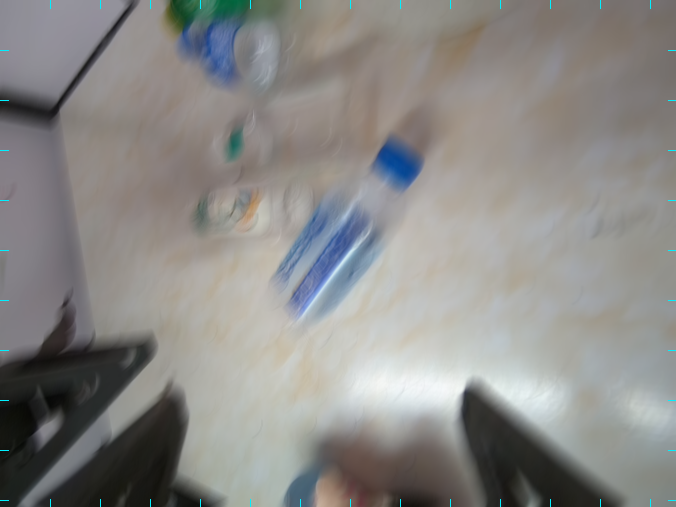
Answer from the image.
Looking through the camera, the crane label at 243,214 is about twenty-five centimetres away.
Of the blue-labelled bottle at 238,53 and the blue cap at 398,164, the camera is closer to the blue cap.
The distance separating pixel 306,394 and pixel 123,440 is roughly twenty-six centimetres.
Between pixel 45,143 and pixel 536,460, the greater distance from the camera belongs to pixel 45,143.
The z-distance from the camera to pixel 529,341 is twenty-one centimetres.
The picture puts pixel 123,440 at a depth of seven centimetres.
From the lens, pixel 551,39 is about eighteen centimetres away.
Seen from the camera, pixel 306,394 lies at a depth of thirty-one centimetres.
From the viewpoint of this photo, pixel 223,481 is forty-one centimetres away.
